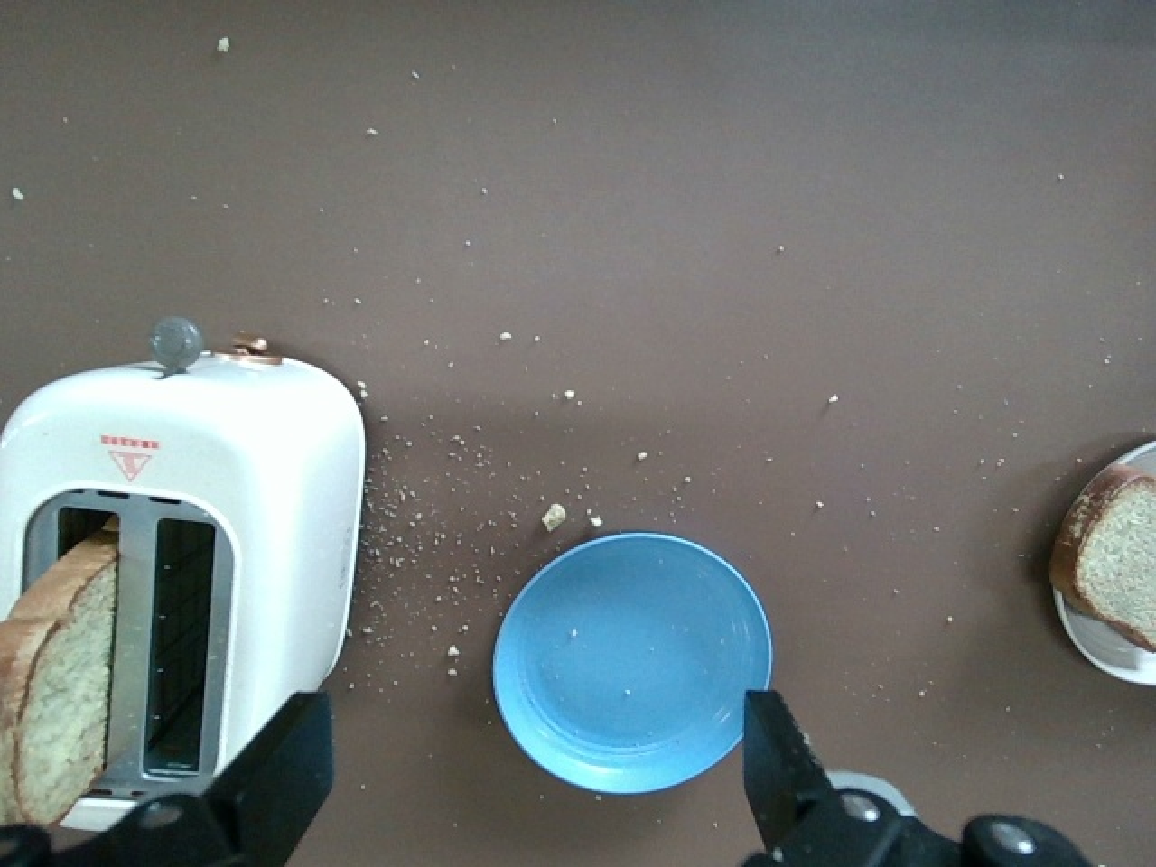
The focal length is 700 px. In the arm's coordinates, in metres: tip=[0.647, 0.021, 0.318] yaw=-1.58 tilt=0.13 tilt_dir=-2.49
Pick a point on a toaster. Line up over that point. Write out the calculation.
Toaster: pixel (223, 459)
Spot straight below the gripper: (530, 443)
Error right in the picture ≈ -0.135 m
Error up in the picture ≈ 0.029 m, ignoring height (the point only appears below the landing spot because of the viewpoint)
Picture right, in the arm's axes = (cos(yaw), sin(yaw)) = (cos(-1.58), sin(-1.58)) = (-0.009, -1.000)
Picture up, in the arm's axes = (-sin(yaw), cos(yaw)) = (1.000, -0.009)
Move = error right × picture right + error up × picture up = -0.135 × (-0.009, -1.000) + 0.029 × (1.000, -0.009) = (0.030, 0.135) m
New position = tip + move = (0.647, 0.021) + (0.030, 0.135) = (0.677, 0.156) m
Length of the move = √(0.030² + 0.135²) = 0.138 m
Lined up before the move (within 0.02 m)? 0.138 ≥ 0.02, so no
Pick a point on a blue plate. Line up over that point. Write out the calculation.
Blue plate: pixel (633, 651)
Spot straight below the gripper: (530, 443)
Error right in the picture ≈ 0.069 m
Error up in the picture ≈ -0.154 m
Picture right, in the arm's axes = (cos(yaw), sin(yaw)) = (cos(-1.58), sin(-1.58)) = (-0.009, -1.000)
Picture up, in the arm's axes = (-sin(yaw), cos(yaw)) = (1.000, -0.009)
Move = error right × picture right + error up × picture up = 0.069 × (-0.009, -1.000) + (-0.154) × (1.000, -0.009) = (-0.155, -0.068) m
New position = tip + move = (0.647, 0.021) + (-0.155, -0.068) = (0.492, -0.047) m
Length of the move = √((-0.155)² + (-0.068)²) = 0.169 m
Lined up before the move (within 0.02 m)? 0.169 ≥ 0.02, so no
